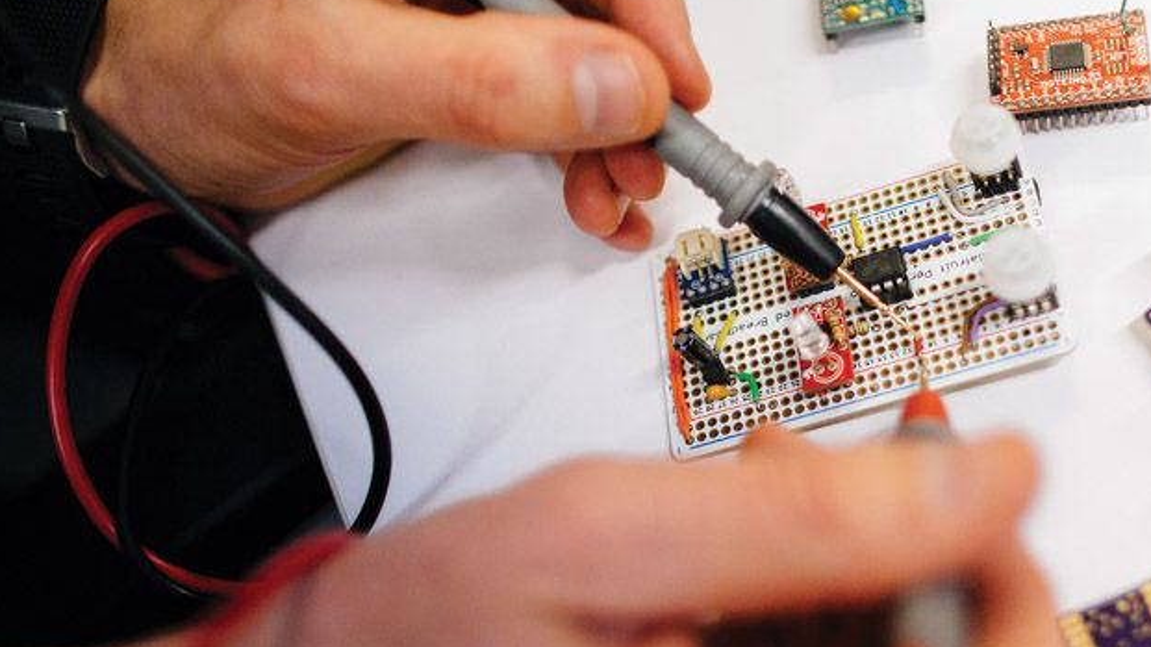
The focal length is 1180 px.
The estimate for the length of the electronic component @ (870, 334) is eight centimetres.
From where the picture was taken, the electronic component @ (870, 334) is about twenty-two centimetres away.
